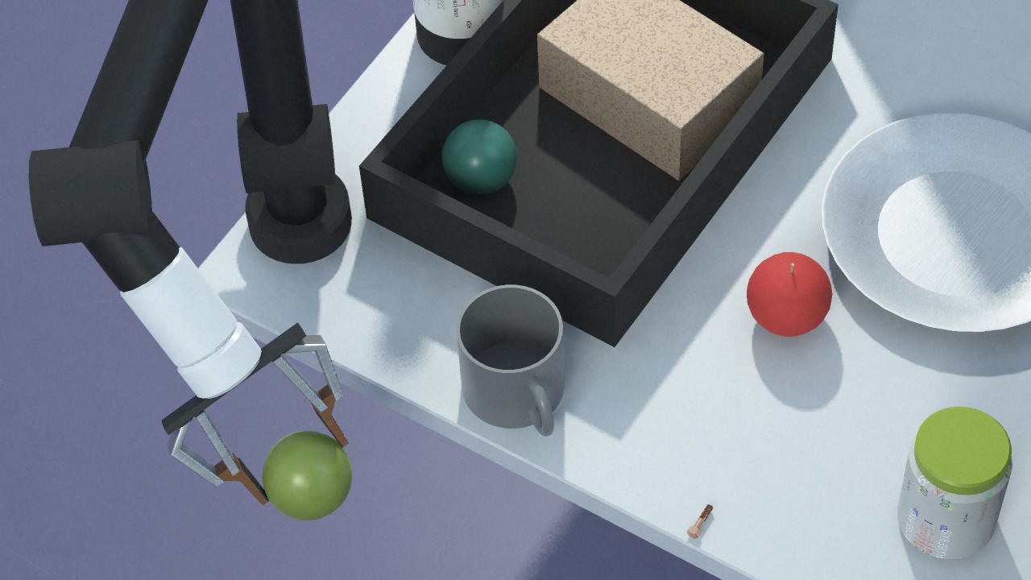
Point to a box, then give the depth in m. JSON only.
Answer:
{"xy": [649, 75], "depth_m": 1.996}

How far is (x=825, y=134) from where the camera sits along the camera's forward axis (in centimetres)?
205.0

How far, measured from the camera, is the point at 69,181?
158.3 cm

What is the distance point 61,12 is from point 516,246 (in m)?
1.451

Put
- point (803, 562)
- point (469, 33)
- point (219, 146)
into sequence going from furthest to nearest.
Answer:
point (219, 146), point (469, 33), point (803, 562)

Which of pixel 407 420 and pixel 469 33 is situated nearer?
pixel 469 33

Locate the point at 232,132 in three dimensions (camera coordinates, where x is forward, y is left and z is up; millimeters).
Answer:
(3018, 378, 210)

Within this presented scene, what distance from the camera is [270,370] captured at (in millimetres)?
2796

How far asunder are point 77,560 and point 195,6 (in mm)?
1156

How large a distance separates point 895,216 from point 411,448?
904 mm

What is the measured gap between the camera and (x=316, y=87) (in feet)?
10.034

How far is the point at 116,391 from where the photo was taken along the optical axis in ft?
9.144

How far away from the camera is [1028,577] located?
1.785 m

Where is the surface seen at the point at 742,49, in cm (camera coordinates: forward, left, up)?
(200.9, -20.1, 21.3)

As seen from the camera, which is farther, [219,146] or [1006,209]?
[219,146]

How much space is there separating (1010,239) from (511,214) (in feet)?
1.434

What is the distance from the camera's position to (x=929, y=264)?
1958mm

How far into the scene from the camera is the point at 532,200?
201.4 centimetres

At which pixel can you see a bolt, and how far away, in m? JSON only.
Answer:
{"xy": [699, 523], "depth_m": 1.815}
